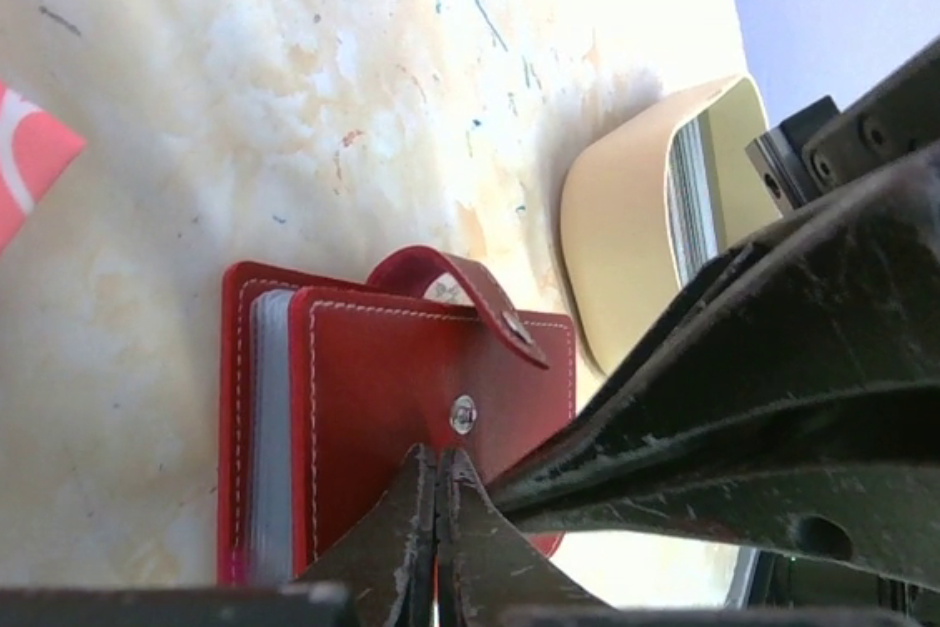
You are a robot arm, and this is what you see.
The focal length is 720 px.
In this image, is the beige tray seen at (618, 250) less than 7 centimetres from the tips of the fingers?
no
